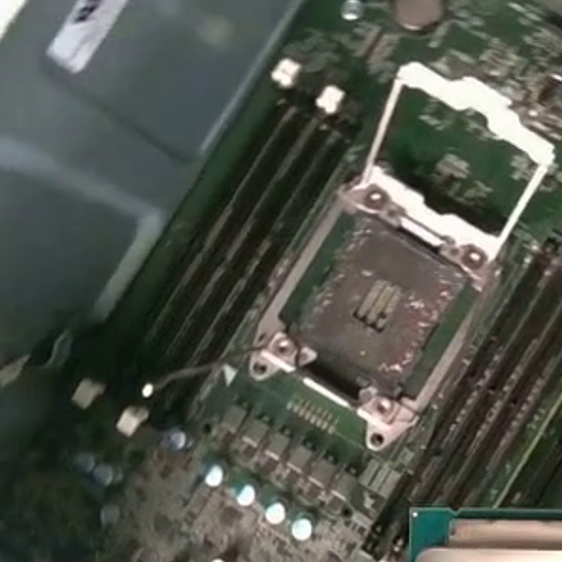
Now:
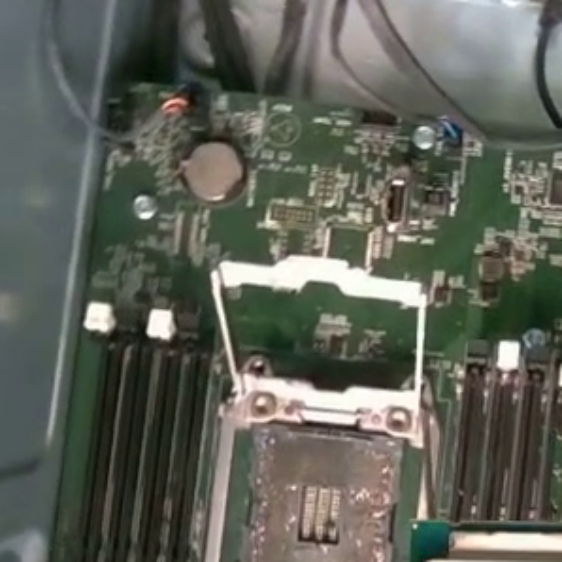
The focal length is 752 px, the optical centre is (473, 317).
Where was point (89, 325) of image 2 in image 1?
[276, 75]
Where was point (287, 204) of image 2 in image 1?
[460, 58]
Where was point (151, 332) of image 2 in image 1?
[320, 102]
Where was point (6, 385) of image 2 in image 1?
[203, 85]
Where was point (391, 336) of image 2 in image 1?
[495, 195]
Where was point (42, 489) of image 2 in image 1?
[180, 184]
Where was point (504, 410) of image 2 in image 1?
[554, 292]
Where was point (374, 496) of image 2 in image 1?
[426, 309]
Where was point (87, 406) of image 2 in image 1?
[239, 140]
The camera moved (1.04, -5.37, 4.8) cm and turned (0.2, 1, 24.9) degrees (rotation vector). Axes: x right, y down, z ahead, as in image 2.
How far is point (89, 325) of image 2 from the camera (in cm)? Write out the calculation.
In image 1: (276, 75)
Lens distortion: small
With the camera's turn undone = (276, 75) rotated by (-0.2, -1, -24.9) degrees = (179, 185)
Parallax in y = 185 - 325 = -140 px
Pixels from centre = 185 - 317 = -132 px
Depth = (focal length * move down - pixels from centre * move ahead) / parallax = (752 * (-5.37) - (-132) * 4.8) / (-140) = (-4038.24 - (-633.6)) / (-140) = -3404.64 / (-140) = 24.3 cm
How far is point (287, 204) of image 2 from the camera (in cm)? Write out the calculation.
In image 1: (460, 58)
Lens distortion: small
With the camera's turn undone = (460, 58) rotated by (-0.2, -1, -24.9) degrees = (340, 93)
Parallax in y = 93 - 204 = -111 px
Pixels from centre = 93 - 317 = -224 px
Depth = (focal length * move down - pixels from centre * move ahead) / parallax = (752 * (-5.37) - (-224) * 4.8) / (-111) = (-4038.24 - (-1075.2)) / (-111) = -2963.04 / (-111) = 26.7 cm
